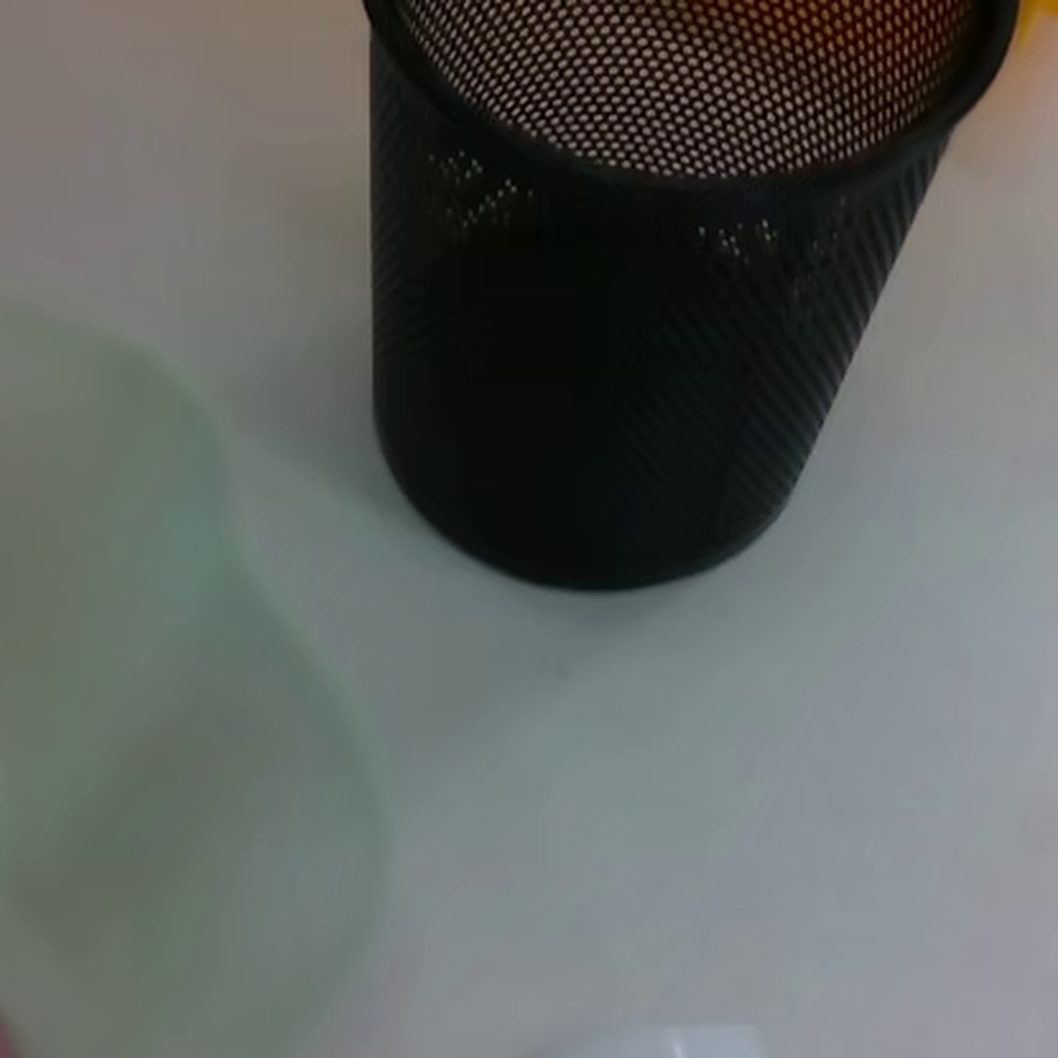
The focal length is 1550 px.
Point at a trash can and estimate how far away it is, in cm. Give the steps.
Location: (590, 363)
Edge pixels: (373, 233), (906, 233)
Size in pixels = 906 - 373 = 533 px
Actual size ≈ 7.4 cm
Depth = focal length × actual size / size in pixels = 1550 × 7.4 / 533 = 21.5 cm
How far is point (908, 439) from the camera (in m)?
0.282
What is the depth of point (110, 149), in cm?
31.7
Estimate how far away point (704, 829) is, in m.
0.245
